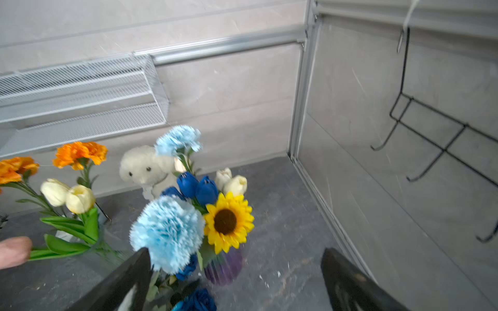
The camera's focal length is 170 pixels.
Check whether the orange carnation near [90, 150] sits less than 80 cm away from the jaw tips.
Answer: Yes
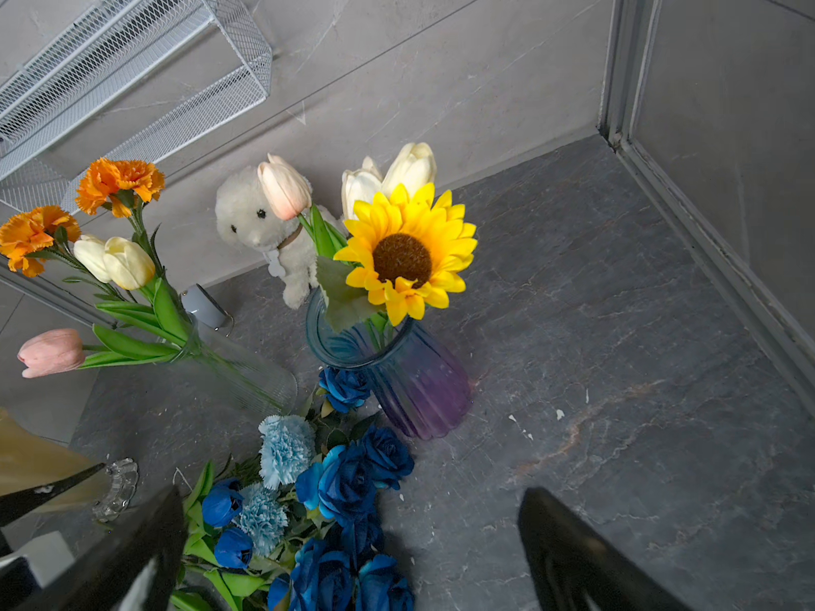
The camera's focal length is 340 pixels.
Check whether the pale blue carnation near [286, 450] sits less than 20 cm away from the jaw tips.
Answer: No
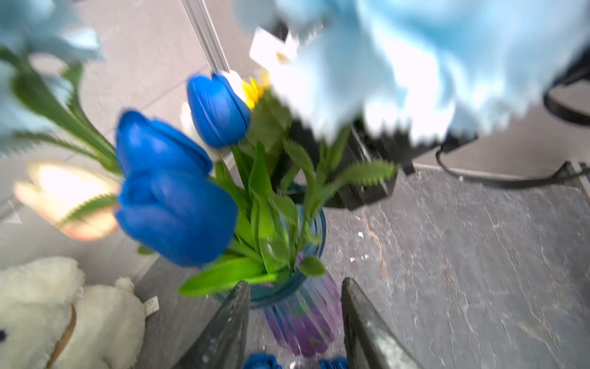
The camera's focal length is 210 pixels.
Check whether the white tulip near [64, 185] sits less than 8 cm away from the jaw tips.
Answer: No
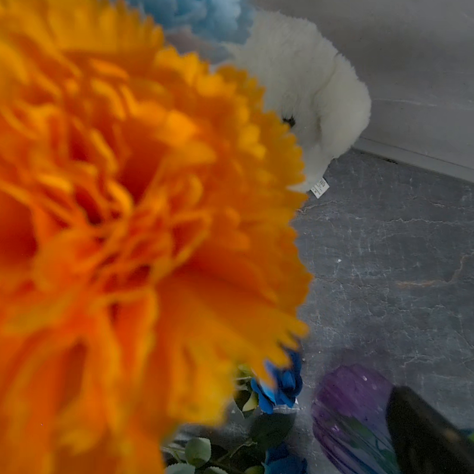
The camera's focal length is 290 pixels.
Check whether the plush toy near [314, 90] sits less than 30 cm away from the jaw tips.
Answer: Yes
